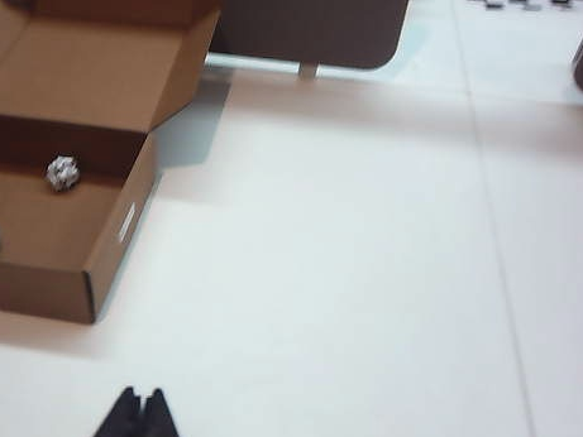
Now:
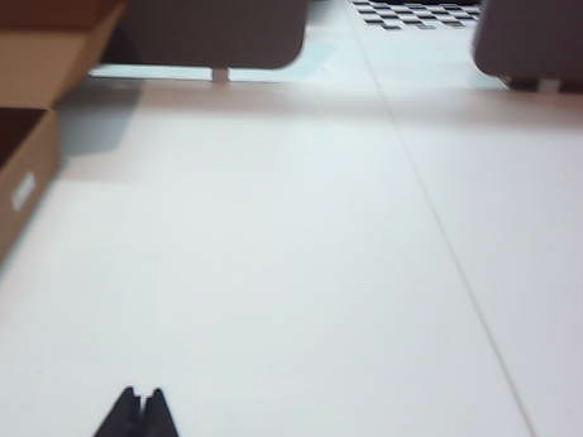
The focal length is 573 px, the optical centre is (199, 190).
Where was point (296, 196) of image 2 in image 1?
[371, 234]
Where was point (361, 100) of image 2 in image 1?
[448, 111]
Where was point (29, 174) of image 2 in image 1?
[132, 205]
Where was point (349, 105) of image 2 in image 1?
[436, 118]
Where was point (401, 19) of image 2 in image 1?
out of view
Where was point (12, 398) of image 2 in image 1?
hidden
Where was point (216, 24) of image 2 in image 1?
[310, 24]
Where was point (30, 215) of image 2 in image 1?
[131, 236]
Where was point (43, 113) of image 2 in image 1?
[144, 138]
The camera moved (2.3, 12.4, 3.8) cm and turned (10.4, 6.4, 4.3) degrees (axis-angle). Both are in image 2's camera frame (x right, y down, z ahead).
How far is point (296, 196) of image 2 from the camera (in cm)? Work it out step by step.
Match in image 1: (371, 234)
Lens distortion: small
Without the rotation = (371, 234) rotated by (-10.4, -6.4, -4.3) degrees = (314, 328)
Parallax in y = 328 - 196 = 132 px
Pixels from centre = 328 - 190 = 138 px
Depth = (focal length × move down - pixels from centre × move ahead) / parallax = (573 × 12.4 - 138 × 3.8) / 132 = (7105.2 - 524.4) / 132 = 6580.8 / 132 = 49.9 cm
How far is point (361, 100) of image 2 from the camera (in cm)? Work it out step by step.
Match in image 1: (448, 111)
Lens distortion: small
Without the rotation = (448, 111) rotated by (-10.4, -6.4, -4.3) degrees = (370, 201)
Parallax in y = 201 - 100 = 101 px
Pixels from centre = 201 - 190 = 11 px
Depth = (focal length × move down - pixels from centre × move ahead) / parallax = (573 × 12.4 - 11 × 3.8) / 101 = (7105.2 - 41.8) / 101 = 7063.4 / 101 = 69.9 cm
